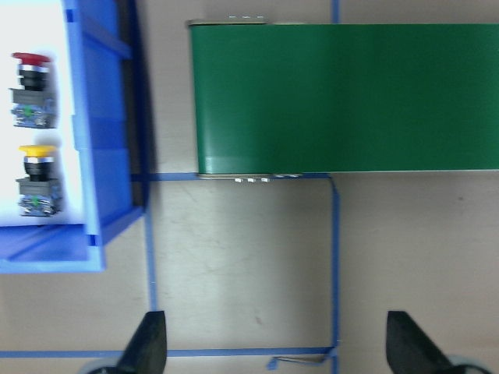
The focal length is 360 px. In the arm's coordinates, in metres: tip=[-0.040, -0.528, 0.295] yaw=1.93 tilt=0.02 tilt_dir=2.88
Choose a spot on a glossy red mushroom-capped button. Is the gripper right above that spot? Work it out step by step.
Glossy red mushroom-capped button: at (30, 58)
Where the gripper would land: (259, 211)
Error right in the image ≈ -0.237 m
Error up in the image ≈ 0.178 m
Image right, in the arm's axes = (cos(yaw), sin(yaw)) = (cos(1.93), sin(1.93)) = (-0.352, 0.936)
Image up, in the arm's axes = (-sin(yaw), cos(yaw)) = (-0.936, -0.352)
Move = error right × image right + error up × image up = -0.237 × (-0.352, 0.936) + 0.178 × (-0.936, -0.352) = (-0.083, -0.284) m
New position = tip + move = (-0.040, -0.528) + (-0.083, -0.284) = (-0.123, -0.812) m
Length of the move = √((-0.083)² + (-0.284)²) = 0.296 m
Lined up (within 0.02 m)? 0.296 ≥ 0.02, so no
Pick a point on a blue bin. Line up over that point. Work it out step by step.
Blue bin: at (47, 248)
Where the gripper would land: (259, 211)
Error right in the image ≈ -0.213 m
Error up in the image ≈ -0.015 m
Image right, in the arm's axes = (cos(yaw), sin(yaw)) = (cos(1.93), sin(1.93)) = (-0.352, 0.936)
Image up, in the arm's axes = (-sin(yaw), cos(yaw)) = (-0.936, -0.352)
Move = error right × image right + error up × image up = -0.213 × (-0.352, 0.936) + (-0.015) × (-0.936, -0.352) = (0.089, -0.194) m
New position = tip + move = (-0.040, -0.528) + (0.089, -0.194) = (0.049, -0.722) m
Length of the move = √(0.089² + (-0.194)²) = 0.213 m
Lined up before the move (within 0.02 m)? 0.213 ≥ 0.02, so no
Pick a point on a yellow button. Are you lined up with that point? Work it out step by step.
Yellow button: at (33, 151)
Where the gripper would land: (259, 211)
Error right in the image ≈ -0.247 m
Error up in the image ≈ 0.082 m
Image right, in the arm's axes = (cos(yaw), sin(yaw)) = (cos(1.93), sin(1.93)) = (-0.352, 0.936)
Image up, in the arm's axes = (-sin(yaw), cos(yaw)) = (-0.936, -0.352)
Move = error right × image right + error up × image up = -0.247 × (-0.352, 0.936) + 0.082 × (-0.936, -0.352) = (0.010, -0.260) m
New position = tip + move = (-0.040, -0.528) + (0.010, -0.260) = (-0.030, -0.788) m
Length of the move = √(0.010² + (-0.260)²) = 0.260 m
Lined up (within 0.02 m)? 0.260 ≥ 0.02, so no
